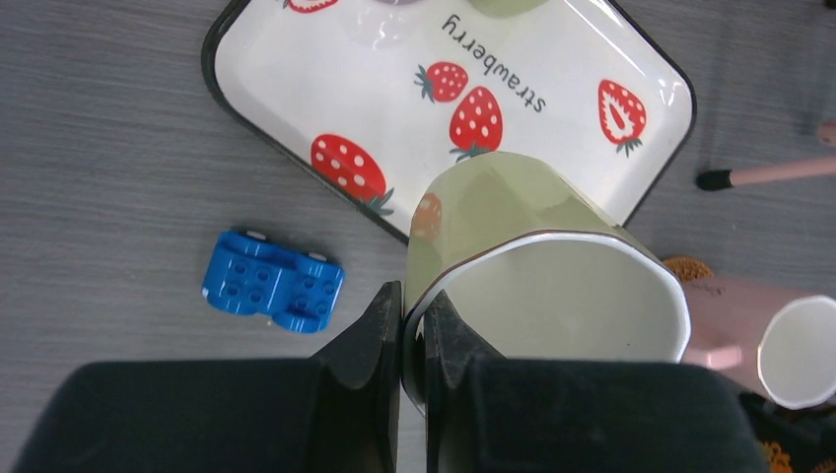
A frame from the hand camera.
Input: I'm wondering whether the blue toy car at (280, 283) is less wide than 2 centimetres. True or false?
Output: false
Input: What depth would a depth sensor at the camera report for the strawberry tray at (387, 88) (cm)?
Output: 33.5 centimetres
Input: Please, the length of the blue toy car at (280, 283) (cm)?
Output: 9.3 centimetres
